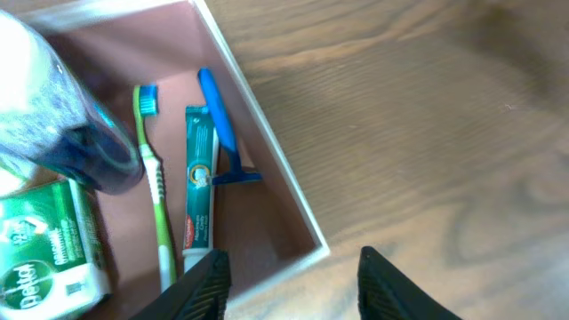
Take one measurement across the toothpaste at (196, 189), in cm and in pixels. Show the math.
Actual span ≈ 2.0 cm
Edge pixels: (186, 189), (213, 189)
Span in the image = 213 − 186 = 27 px
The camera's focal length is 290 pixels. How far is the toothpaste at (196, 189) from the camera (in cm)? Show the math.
Distance from the camera = focal length × actual span ÷ span in the image = 290 × 2.0 ÷ 27 = 21.5 cm
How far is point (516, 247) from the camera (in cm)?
25.4
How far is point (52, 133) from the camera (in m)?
0.139
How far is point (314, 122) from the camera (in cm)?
26.7
